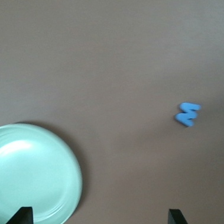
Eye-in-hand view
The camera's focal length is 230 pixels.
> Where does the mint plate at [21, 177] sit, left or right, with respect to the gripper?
Left, as far as I can tell.
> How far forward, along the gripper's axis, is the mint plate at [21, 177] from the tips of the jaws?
Close to 9.3 inches.
